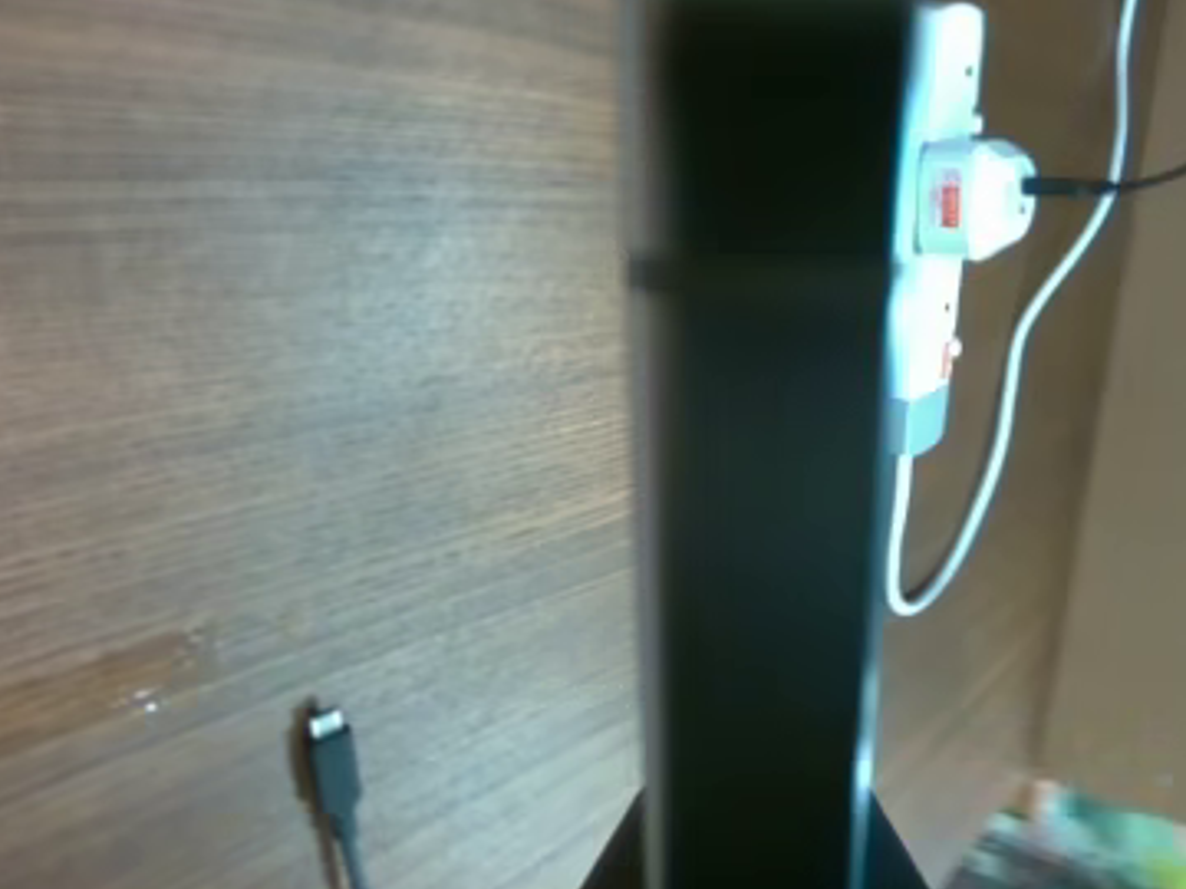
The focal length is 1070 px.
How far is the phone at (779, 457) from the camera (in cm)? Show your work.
True size ≈ 1.1 cm
Edge pixels: (644, 457), (884, 457)
Size in the image = 884 − 644 = 240 px
Distance from the camera = focal length × true size ÷ size in the image = 1070 × 1.1 ÷ 240 = 4.9 cm
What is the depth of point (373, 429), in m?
0.279
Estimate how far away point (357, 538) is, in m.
0.281
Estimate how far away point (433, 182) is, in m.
0.278
